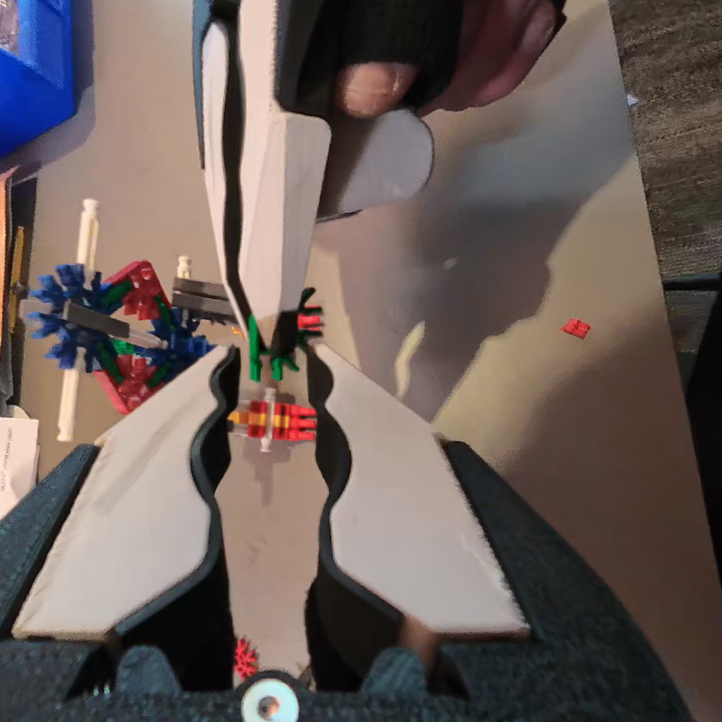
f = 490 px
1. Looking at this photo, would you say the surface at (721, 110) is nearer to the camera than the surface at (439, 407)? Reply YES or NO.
NO
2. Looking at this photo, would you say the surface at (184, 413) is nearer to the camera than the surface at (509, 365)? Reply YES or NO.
YES
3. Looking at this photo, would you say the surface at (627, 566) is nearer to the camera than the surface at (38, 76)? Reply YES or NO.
YES
